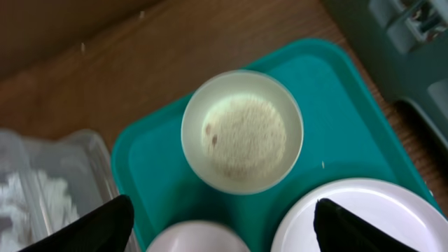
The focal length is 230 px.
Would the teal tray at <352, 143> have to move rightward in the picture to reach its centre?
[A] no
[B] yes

A

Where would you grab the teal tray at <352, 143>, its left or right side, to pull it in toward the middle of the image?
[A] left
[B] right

A

